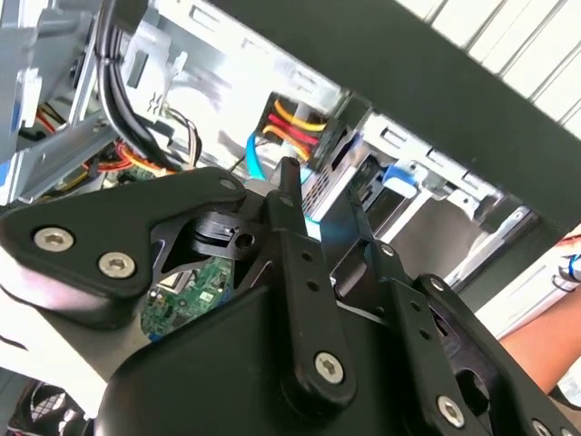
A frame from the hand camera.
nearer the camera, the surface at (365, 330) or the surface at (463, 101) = The surface at (365, 330)
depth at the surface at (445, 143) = 15 cm
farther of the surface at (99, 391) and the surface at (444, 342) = The surface at (444, 342)
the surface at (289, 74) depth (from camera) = 14 cm
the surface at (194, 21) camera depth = 14 cm
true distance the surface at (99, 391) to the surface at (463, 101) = 15 cm
